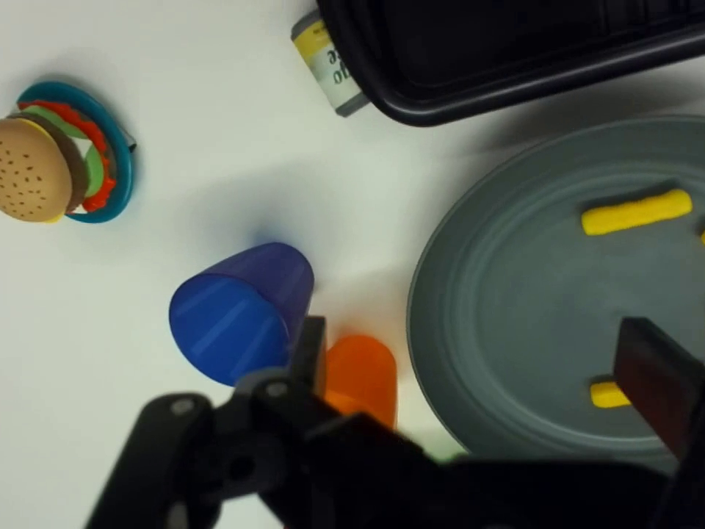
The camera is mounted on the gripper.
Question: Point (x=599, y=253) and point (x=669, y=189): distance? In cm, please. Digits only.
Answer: 5.0

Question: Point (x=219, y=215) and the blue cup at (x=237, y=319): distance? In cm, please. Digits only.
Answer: 9.6

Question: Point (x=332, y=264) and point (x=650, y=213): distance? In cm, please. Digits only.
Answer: 19.5

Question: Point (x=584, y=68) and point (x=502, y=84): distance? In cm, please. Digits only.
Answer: 3.8

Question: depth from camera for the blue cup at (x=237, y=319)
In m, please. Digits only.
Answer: 0.314

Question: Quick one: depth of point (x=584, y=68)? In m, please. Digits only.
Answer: 0.255

